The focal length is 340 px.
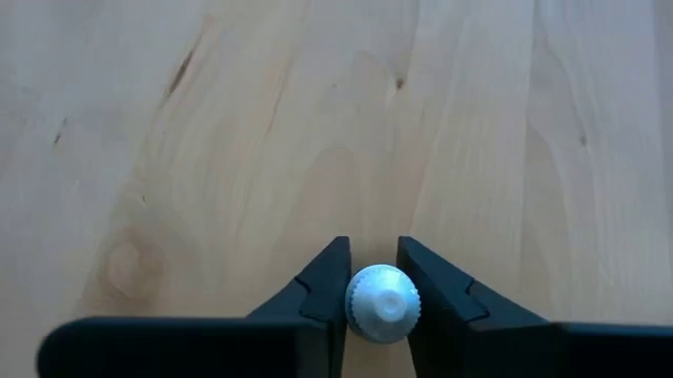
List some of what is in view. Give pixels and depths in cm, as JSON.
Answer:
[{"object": "small white ribbed cap", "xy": [384, 302], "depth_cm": 7.6}, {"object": "bare tabletop", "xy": [315, 137], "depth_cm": 12.7}]

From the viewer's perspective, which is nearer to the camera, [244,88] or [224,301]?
[224,301]

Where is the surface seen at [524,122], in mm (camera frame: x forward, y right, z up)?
(127, 69, 26)

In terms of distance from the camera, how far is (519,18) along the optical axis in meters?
0.142

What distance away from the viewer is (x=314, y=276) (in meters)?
0.075

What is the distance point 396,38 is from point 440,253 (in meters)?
0.089

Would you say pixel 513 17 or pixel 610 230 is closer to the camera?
pixel 610 230

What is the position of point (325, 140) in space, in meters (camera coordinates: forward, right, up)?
(0.127, -0.005, 0.019)

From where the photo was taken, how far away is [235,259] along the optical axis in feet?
0.375

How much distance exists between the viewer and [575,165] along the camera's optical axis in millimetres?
122

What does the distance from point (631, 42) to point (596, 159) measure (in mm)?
57

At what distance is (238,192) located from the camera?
0.399 feet

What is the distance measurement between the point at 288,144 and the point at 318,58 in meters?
0.040

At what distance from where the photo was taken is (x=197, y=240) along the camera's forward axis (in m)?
0.117

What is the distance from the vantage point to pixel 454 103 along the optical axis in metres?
0.130

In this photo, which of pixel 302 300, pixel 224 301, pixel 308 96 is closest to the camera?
pixel 302 300

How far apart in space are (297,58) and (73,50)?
9.6 cm

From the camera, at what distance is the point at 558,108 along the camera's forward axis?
0.129m
